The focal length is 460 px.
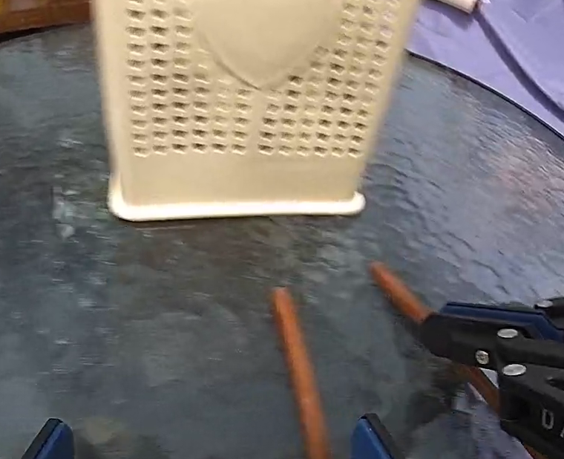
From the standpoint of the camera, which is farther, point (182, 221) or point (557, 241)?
point (557, 241)

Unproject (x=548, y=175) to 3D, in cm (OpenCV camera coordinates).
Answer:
(24.0, -5.6, 35.9)

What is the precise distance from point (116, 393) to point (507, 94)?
777mm

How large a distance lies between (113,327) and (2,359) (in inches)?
1.86

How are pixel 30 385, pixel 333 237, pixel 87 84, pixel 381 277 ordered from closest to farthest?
pixel 30 385
pixel 381 277
pixel 333 237
pixel 87 84

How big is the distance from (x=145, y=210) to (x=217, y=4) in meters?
0.106

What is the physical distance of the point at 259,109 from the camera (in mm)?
195

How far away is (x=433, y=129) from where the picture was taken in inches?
14.54

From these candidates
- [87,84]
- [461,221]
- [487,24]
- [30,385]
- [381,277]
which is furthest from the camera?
[487,24]

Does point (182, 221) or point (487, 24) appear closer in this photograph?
point (182, 221)

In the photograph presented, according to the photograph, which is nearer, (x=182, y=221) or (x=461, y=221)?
(x=182, y=221)

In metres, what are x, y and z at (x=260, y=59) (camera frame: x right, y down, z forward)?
(-0.007, -0.070, 0.179)

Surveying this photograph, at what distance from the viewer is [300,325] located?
0.184 m

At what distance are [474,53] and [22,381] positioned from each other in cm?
81.6

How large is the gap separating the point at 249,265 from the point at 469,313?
0.325ft

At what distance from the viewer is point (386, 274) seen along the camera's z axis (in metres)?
0.211

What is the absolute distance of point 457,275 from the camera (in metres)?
0.226

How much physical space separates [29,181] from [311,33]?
177mm

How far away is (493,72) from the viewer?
0.708 metres

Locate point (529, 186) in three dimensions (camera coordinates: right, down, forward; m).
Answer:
(0.201, -0.041, 0.331)

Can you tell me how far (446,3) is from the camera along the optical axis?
704 mm

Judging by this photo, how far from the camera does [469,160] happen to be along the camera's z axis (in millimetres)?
340

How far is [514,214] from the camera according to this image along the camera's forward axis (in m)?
0.290
